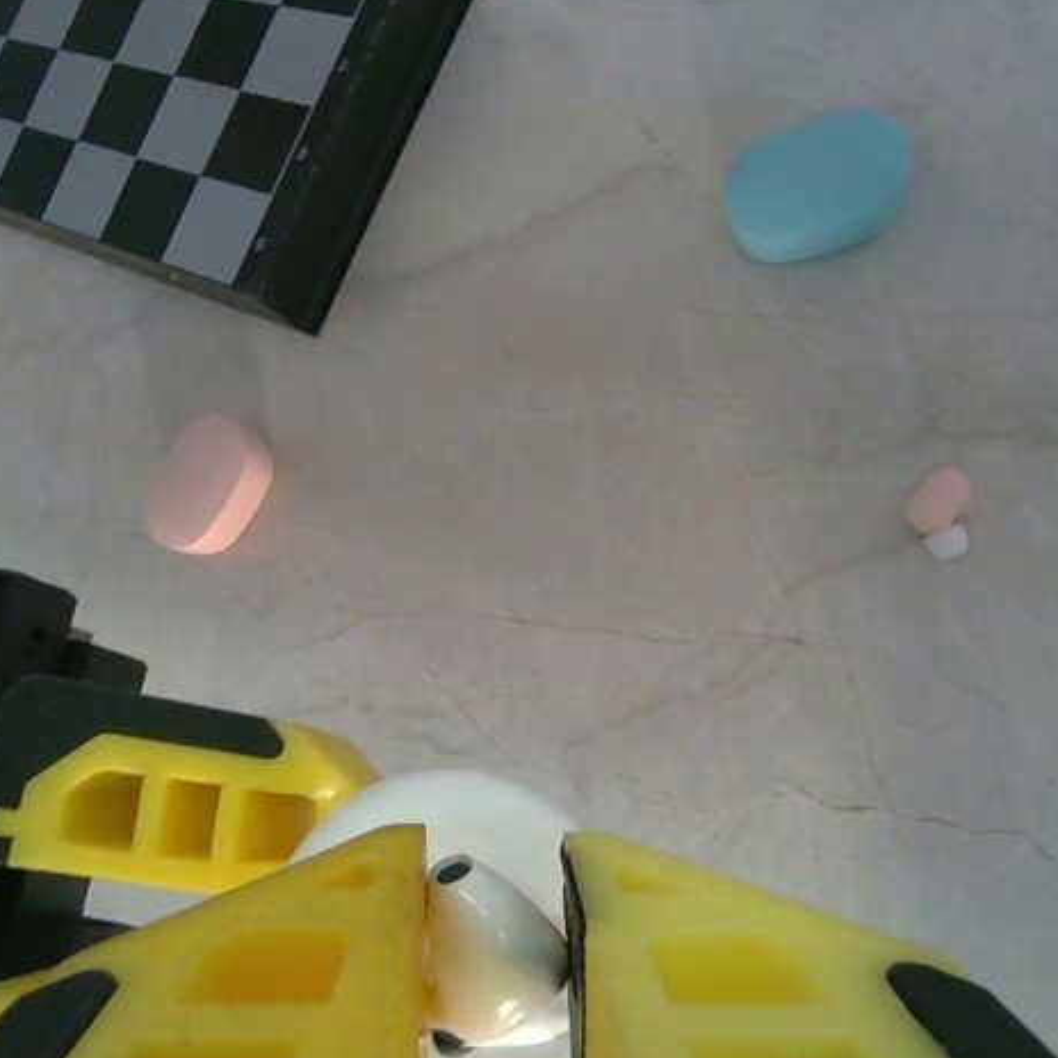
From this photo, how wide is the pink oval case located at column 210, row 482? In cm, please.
Close to 4.4 cm.
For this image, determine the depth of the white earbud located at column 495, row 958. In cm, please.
8.1 cm or so.
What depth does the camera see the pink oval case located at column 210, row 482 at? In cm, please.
36.3 cm from the camera.
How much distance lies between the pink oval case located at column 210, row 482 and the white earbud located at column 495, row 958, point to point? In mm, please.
About 309 mm, straight-line.
